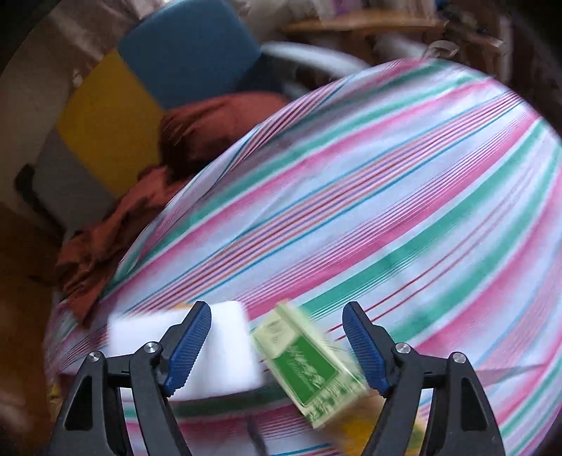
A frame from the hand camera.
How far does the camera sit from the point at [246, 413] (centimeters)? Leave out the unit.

12.6

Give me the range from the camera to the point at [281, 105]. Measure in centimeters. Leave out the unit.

38.1

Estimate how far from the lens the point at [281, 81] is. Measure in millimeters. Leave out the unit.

590

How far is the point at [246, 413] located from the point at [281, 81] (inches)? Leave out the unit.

32.9

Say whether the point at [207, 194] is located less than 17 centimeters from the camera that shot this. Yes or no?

no

